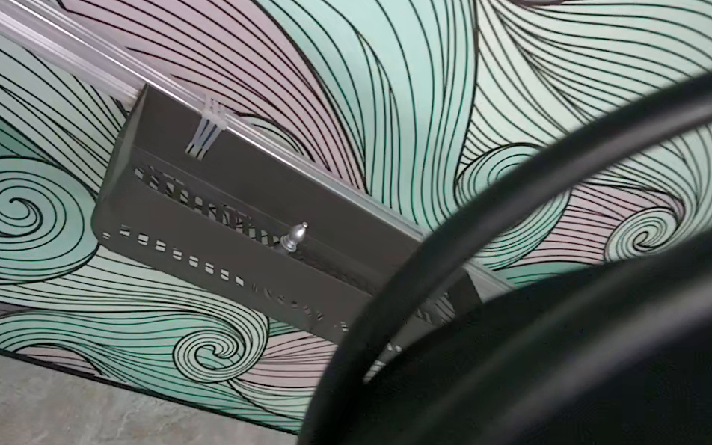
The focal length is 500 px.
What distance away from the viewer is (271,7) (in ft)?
1.370

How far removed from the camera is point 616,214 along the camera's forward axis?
0.651 meters

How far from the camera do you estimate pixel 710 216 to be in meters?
0.683

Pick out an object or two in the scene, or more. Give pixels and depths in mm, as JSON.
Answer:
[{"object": "black perforated box", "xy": [214, 218], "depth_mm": 344}]

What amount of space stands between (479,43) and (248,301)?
0.991 feet

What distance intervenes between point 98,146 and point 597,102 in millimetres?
504

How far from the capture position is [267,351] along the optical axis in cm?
69.7

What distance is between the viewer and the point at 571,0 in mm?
470

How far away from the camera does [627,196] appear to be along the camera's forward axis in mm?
635

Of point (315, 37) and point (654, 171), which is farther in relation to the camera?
point (654, 171)

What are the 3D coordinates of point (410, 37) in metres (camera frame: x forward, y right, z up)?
(0.458, 0.046, 0.156)

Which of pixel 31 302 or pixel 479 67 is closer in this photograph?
pixel 479 67

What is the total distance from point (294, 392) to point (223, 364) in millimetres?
127

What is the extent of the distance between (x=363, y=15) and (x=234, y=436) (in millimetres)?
562

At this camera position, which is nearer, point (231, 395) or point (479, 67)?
point (479, 67)

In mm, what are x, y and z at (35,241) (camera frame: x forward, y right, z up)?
(513, -351, -20)

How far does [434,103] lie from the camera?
0.507 m

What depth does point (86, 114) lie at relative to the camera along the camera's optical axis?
44.1 centimetres
